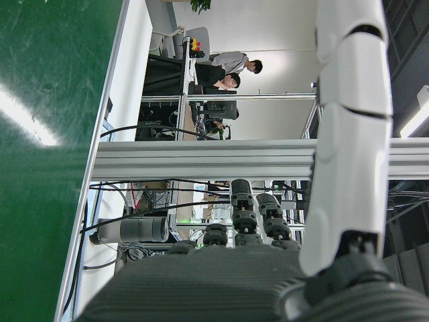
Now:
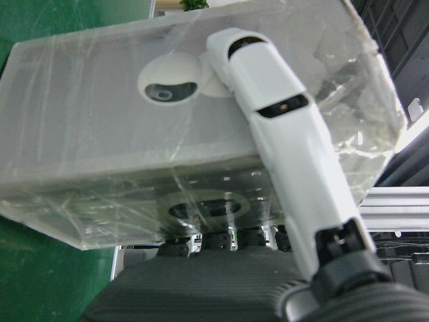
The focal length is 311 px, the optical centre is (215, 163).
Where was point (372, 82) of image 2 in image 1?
out of view
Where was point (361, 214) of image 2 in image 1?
hidden
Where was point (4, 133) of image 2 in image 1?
out of view
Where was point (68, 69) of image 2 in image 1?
out of view
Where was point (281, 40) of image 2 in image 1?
out of view
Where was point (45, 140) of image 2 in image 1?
out of view
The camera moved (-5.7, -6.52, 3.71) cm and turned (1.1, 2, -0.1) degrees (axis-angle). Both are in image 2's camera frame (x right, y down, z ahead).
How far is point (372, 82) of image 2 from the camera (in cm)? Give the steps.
In image 1: out of view, so can't triangulate
Depth: about 9.8 cm
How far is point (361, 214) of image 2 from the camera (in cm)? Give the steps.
In image 1: hidden, so can't triangulate
Depth: about 44.6 cm
